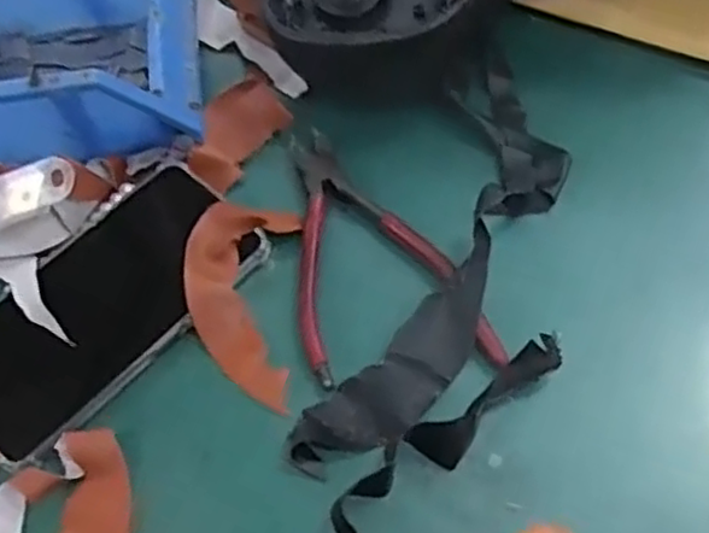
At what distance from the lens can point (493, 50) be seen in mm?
485

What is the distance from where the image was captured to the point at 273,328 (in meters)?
0.399

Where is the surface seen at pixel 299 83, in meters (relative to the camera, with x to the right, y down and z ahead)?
(-0.032, -0.107, 0.485)

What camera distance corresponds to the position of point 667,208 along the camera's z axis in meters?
0.425

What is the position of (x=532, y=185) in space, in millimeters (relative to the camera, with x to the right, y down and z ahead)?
(96, -43, 428)

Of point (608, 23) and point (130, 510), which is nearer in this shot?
point (130, 510)

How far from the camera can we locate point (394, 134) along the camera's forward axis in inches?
18.08

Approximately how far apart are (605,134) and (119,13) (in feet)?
0.979

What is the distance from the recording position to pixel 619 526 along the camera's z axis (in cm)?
34.3

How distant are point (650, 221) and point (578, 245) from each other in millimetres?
43

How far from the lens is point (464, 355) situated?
38.7 cm

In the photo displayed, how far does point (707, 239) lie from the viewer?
0.415 m

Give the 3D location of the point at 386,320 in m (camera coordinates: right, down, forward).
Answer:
(0.017, 0.028, 0.407)

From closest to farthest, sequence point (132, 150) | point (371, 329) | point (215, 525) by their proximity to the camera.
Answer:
point (215, 525) → point (371, 329) → point (132, 150)

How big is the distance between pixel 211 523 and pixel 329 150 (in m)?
0.212

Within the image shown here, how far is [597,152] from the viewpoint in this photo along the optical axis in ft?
1.447

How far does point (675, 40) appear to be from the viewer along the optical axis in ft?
1.535

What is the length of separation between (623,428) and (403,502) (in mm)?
110

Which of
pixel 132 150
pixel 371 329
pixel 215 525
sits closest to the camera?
pixel 215 525

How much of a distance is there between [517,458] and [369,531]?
3.09 inches

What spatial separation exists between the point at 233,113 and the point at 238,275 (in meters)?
0.103

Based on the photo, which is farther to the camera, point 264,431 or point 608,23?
point 608,23
